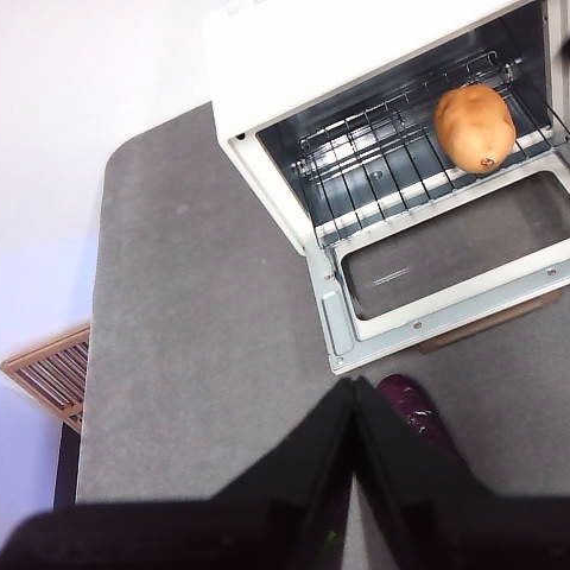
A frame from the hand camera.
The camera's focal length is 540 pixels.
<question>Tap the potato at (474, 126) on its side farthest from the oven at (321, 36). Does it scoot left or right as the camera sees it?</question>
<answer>Left.</answer>
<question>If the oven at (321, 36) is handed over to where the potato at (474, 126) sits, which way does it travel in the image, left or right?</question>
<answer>Right.</answer>
